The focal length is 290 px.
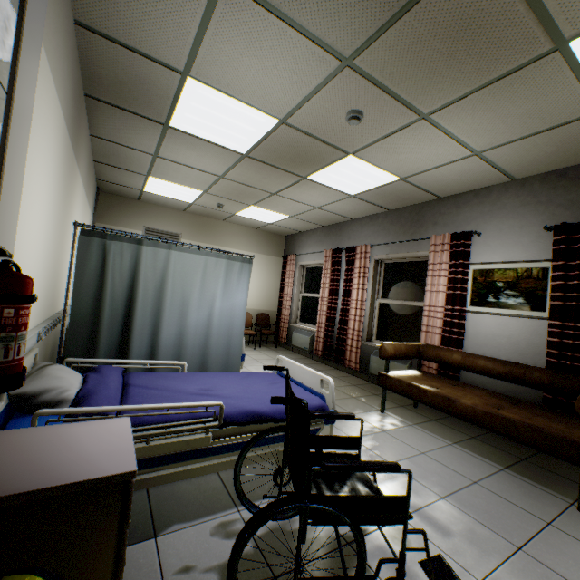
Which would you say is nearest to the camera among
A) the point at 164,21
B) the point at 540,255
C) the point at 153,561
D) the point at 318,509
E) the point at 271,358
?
the point at 318,509

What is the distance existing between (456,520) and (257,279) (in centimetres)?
698

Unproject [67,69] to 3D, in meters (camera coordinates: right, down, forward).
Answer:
(-1.63, -1.62, 2.13)

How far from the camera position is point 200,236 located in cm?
751

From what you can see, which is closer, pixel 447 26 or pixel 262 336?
pixel 447 26

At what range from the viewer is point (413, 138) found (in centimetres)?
314

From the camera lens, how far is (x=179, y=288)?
3234 millimetres

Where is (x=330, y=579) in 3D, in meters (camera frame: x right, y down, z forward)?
(0.18, 1.28, 1.28)

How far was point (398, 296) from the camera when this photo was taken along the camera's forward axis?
5391mm

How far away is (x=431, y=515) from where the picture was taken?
6.75 ft

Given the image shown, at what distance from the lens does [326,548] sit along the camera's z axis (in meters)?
1.68

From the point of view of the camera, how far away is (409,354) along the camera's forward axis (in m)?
4.14

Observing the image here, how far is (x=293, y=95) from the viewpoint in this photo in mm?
2688

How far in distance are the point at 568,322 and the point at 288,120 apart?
3.72 metres

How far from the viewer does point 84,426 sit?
4.60 feet

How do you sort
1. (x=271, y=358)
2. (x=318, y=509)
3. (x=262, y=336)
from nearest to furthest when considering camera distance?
(x=318, y=509) → (x=271, y=358) → (x=262, y=336)

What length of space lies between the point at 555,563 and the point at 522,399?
2.16 meters

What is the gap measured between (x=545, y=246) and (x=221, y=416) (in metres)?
4.10

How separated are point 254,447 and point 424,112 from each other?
127 inches

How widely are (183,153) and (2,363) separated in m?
3.85

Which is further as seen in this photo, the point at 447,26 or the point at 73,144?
the point at 73,144

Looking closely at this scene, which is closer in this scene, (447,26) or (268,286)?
(447,26)

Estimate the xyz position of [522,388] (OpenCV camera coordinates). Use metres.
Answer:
(2.83, 1.20, 3.53)
